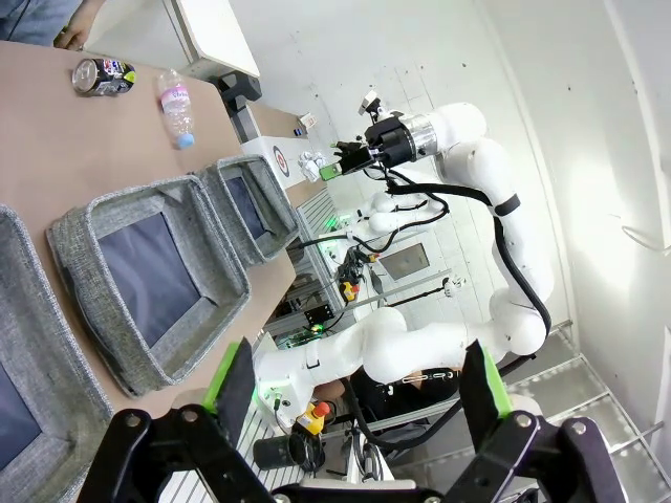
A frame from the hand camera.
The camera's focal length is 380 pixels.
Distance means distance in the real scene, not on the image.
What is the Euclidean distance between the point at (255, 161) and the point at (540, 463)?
My estimate is 91.5 cm.
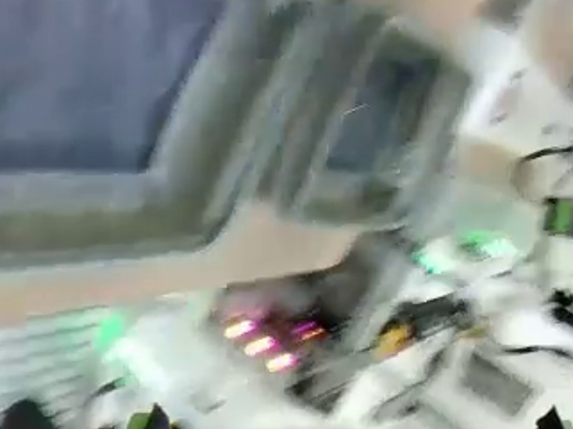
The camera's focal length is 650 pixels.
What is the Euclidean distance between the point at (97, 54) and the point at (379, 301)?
My estimate is 153.3 cm.
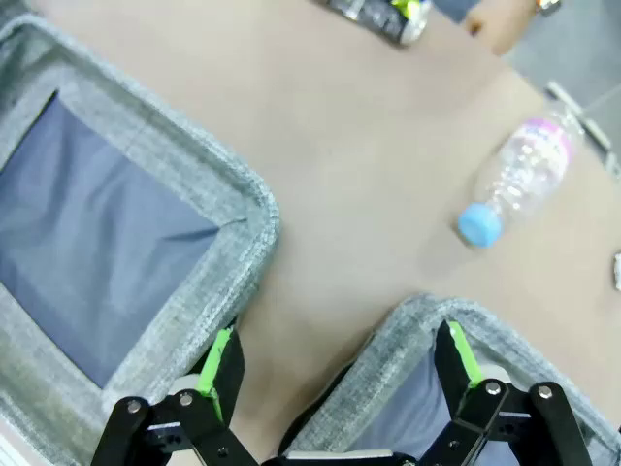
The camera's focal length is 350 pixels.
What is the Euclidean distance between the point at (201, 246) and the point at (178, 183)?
My estimate is 4.8 cm.
